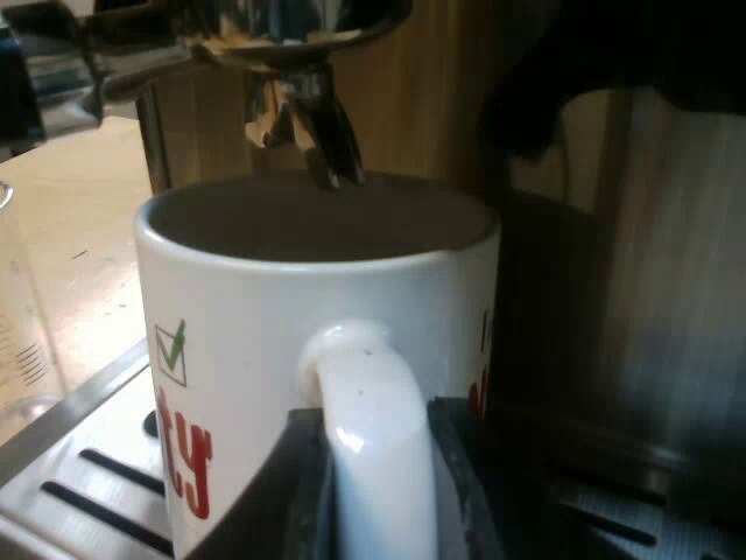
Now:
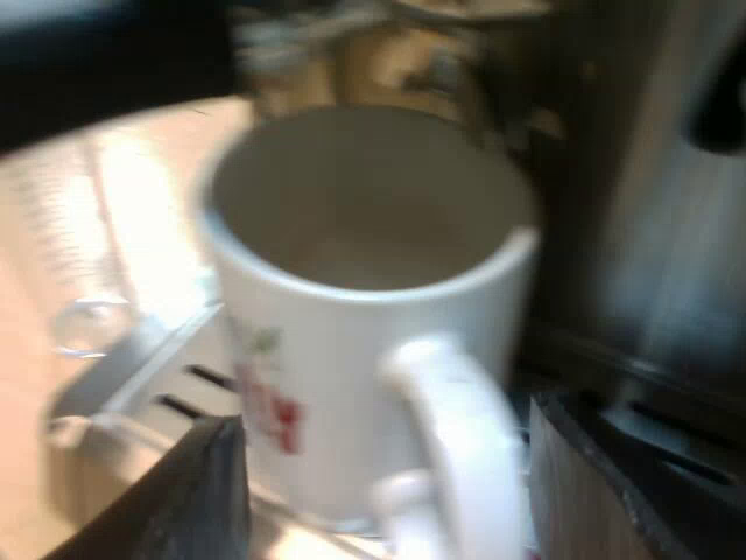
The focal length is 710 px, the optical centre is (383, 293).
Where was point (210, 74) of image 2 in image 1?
[2, 121]
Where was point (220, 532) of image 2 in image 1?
on the gripper
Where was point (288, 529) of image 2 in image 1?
out of view
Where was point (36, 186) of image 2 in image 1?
out of view
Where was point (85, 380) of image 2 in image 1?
out of view
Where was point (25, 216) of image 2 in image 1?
out of view
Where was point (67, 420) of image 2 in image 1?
out of view
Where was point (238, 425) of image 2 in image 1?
on the gripper
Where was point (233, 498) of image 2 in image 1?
on the gripper
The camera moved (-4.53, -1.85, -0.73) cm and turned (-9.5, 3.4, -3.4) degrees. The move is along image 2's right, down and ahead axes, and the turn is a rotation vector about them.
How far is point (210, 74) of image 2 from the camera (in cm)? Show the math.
Match in image 1: (2, 121)
Lens distortion: small
Corrected for the turn = (2, 121) rotated by (9.5, -3.4, 3.4) degrees = (-64, -45)
Shift in x = -64 − 210 = -274 px
Pixels from centre = -64 − 383 = -447 px
Depth = (focal length × move right − pixels from centre × move ahead) ÷ shift = (710 × (-4.53) − (-447) × (-0.73)) ÷ (-274) = (-3216.3 − 326.31) ÷ (-274) = -3542.61 ÷ (-274) = 12.9 cm
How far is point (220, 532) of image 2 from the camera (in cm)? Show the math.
Match in image 1: it moves with the camera, so can't triangulate
Estimated depth ≈ 10.4 cm
